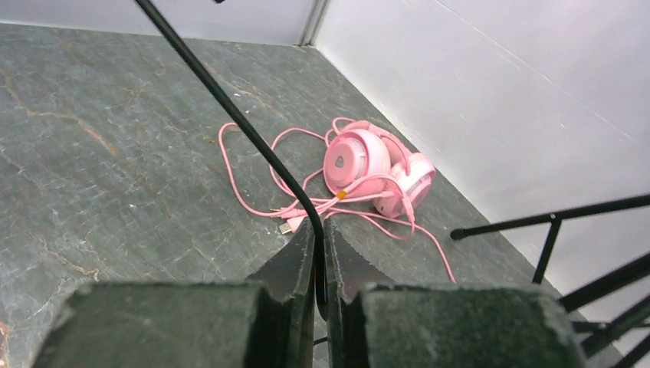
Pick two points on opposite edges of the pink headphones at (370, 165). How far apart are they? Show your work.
Physical span ~ 15.3 cm
Endpoints: (328, 147), (428, 191)
Span in the image = sqrt((428 - 328)**2 + (191 - 147)**2) = 109 px
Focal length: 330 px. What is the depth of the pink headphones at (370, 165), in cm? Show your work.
Depth = focal length * physical span / span in the image = 330 * 15.3 / 109 = 46.3 cm
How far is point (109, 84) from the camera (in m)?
0.47
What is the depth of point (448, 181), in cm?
65.8
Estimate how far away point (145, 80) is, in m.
0.50
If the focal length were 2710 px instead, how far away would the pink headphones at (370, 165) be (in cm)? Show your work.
Depth = focal length * physical span / span in the image = 2710 * 15.3 / 109 = 380.4 cm
